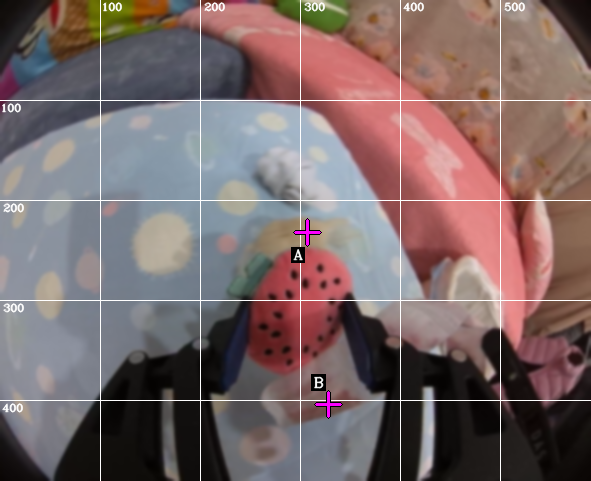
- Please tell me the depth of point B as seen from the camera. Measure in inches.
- ~3.7 inches
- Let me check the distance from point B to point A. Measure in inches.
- ~5.2 inches
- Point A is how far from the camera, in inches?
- ~7.5 inches
